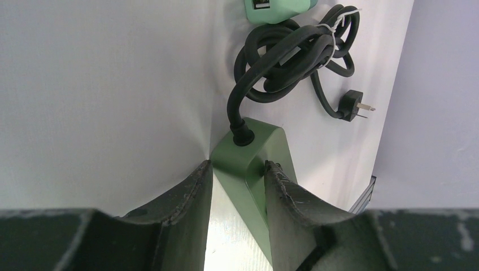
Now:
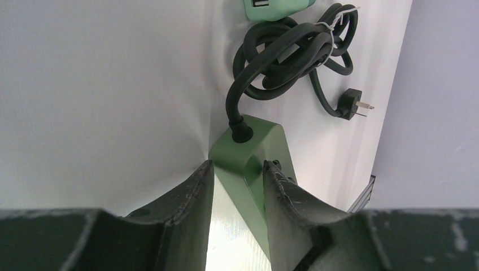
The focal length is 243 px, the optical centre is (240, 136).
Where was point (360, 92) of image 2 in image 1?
[361, 93]
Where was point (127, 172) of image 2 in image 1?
[127, 176]
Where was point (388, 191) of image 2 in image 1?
[388, 192]
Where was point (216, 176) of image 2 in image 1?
[216, 178]
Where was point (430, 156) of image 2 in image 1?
[431, 157]
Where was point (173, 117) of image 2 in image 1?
[173, 120]
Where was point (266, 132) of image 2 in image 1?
[267, 135]
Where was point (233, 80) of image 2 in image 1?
[234, 83]
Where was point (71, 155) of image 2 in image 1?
[70, 159]
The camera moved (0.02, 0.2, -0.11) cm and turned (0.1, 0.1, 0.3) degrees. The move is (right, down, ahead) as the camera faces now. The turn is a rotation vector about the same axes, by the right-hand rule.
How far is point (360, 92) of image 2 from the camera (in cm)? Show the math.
In image 1: (361, 93)
Lens distortion: small
Without the rotation = (361, 93) rotated by (-0.1, -0.1, -0.3) degrees = (360, 93)
Disparity in y = 93 − 92 = 1 px, too small to triangulate
Estimated depth ≈ 30.9 cm
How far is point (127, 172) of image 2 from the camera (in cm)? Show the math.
In image 1: (127, 176)
Lens distortion: small
Without the rotation = (127, 176) rotated by (-0.1, -0.1, -0.3) degrees = (127, 177)
Disparity in y = 177 − 172 = 5 px, too small to triangulate
Estimated depth ≈ 11.2 cm
